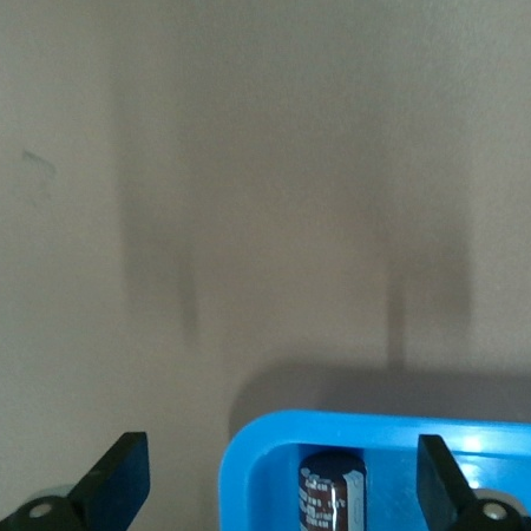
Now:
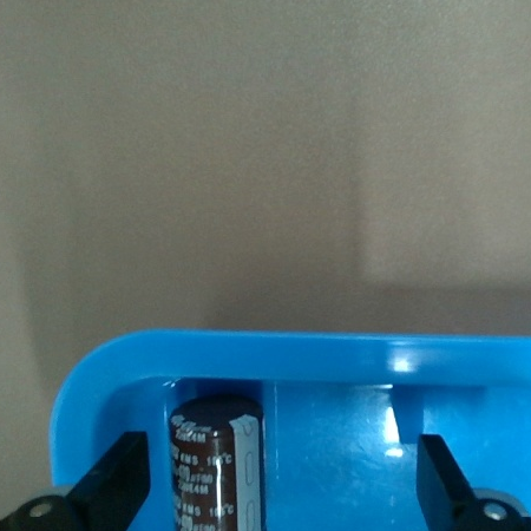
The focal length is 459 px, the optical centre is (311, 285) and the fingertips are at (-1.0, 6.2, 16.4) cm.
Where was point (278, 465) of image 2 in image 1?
[376, 508]
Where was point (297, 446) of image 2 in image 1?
[389, 494]
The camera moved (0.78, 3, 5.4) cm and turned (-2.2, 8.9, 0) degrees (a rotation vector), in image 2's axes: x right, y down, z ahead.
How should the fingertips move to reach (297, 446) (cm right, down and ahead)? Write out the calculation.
In image 1: (389, 494)
Lens distortion: small
With the camera's turn undone = (389, 494) rotated by (2.2, -8.9, 0) degrees = (316, 470)
Parallax in y = 470 - 446 = 24 px
Pixels from centre = 470 - 285 = 185 px
Depth = (focal length * move down - pixels from centre * move ahead) / parallax = (459 * 3 - 185 * 5.4) / 24 = (1377 - 999) / 24 = 378 / 24 = 15.8 cm
Right of the camera = (x - centre x) * depth / focal length = (297 - 311) * 15.8 / 459 = -0.5 cm
Down from the camera = (y - centre y) * depth / focal length = (446 - 285) * 15.8 / 459 = 5.5 cm
From the fingertips = (right, down, depth) - fingertips = (-0.5, 5.5, 15.8) - (-1.0, 6.2, 16.4) = (0.5, -0.7, -0.6) cm
Between the fingers? yes
